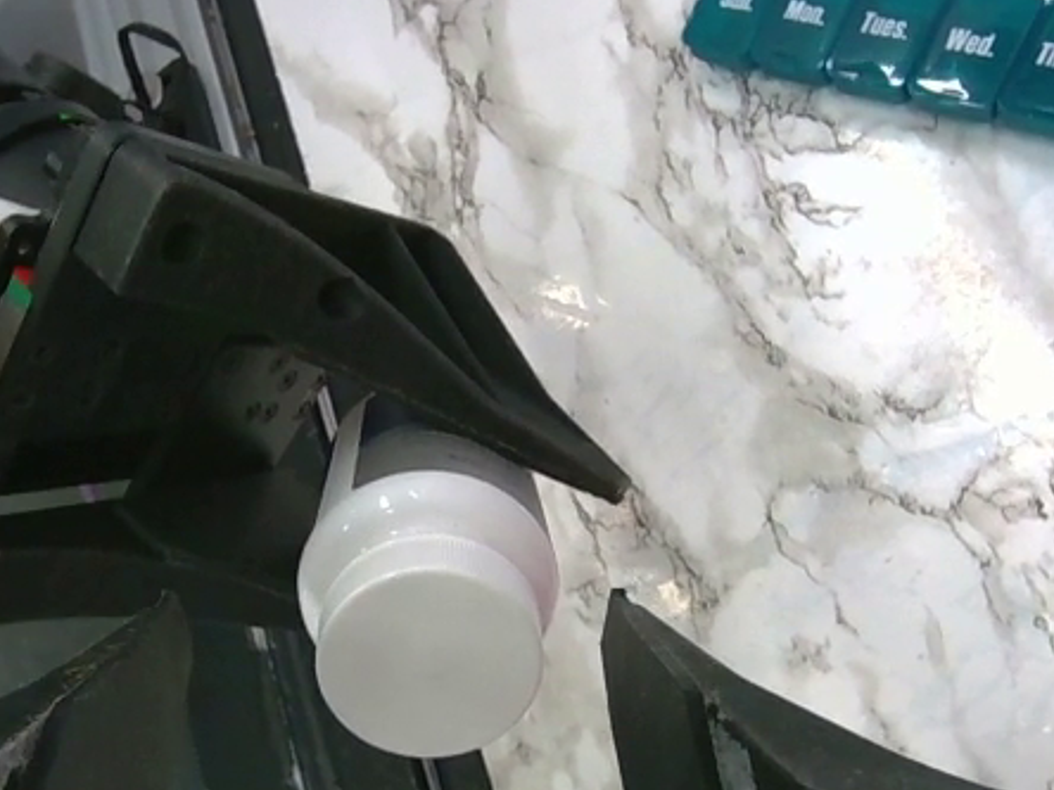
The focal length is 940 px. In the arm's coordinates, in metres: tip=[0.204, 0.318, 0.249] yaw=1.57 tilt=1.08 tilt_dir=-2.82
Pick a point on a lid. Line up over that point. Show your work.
Lid: at (430, 641)
Going straight down, the gripper lands at: (406, 621)
Gap right in the picture: about 0.002 m
Gap up in the picture: about -0.004 m
Picture right, in the arm's axes = (cos(yaw), sin(yaw)) = (cos(1.57), sin(1.57)) = (0.001, 1.000)
Picture up, in the arm's axes = (-sin(yaw), cos(yaw)) = (-1.000, 0.001)
Move = gap right * picture right + gap up * picture up = 0.002 * (0.001, 1.000) + (-0.004) * (-1.000, 0.001) = (0.004, 0.002) m
Goal = tip + move = (0.204, 0.318) + (0.004, 0.002) = (0.208, 0.320) m
Distance to move = sqrt(0.004^2 + 0.002^2) = 0.004 m
Lined up before the move (within 0.02 m)? 0.004 < 0.02, so yes
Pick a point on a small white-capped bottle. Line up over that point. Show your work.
Small white-capped bottle: at (430, 570)
Going straight down, the gripper lands at: (406, 621)
Gap right in the picture: about 0.005 m
Gap up in the picture: about 0.008 m
Picture right, in the arm's axes = (cos(yaw), sin(yaw)) = (cos(1.57), sin(1.57)) = (0.001, 1.000)
Picture up, in the arm's axes = (-sin(yaw), cos(yaw)) = (-1.000, 0.001)
Move = gap right * picture right + gap up * picture up = 0.005 * (0.001, 1.000) + 0.008 * (-1.000, 0.001) = (-0.008, 0.005) m
Goal = tip + move = (0.204, 0.318) + (-0.008, 0.005) = (0.196, 0.323) m
Distance to move = sqrt((-0.008)^2 + 0.005^2) = 0.009 m
Lined up before the move (within 0.02 m)? 0.009 < 0.02, so yes
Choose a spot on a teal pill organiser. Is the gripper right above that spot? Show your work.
Teal pill organiser: at (884, 36)
Going straight down, the gripper lands at: (406, 621)
Gap right in the picture: about 0.066 m
Gap up in the picture: about 0.195 m
Picture right, in the arm's axes = (cos(yaw), sin(yaw)) = (cos(1.57), sin(1.57)) = (0.001, 1.000)
Picture up, in the arm's axes = (-sin(yaw), cos(yaw)) = (-1.000, 0.001)
Move = gap right * picture right + gap up * picture up = 0.066 * (0.001, 1.000) + 0.195 * (-1.000, 0.001) = (-0.195, 0.066) m
Goal = tip + move = (0.204, 0.318) + (-0.195, 0.066) = (0.009, 0.384) m
Distance to move = sqrt((-0.195)^2 + 0.066^2) = 0.206 m
Lined up (within 0.02 m)? 0.206 >= 0.02, so no
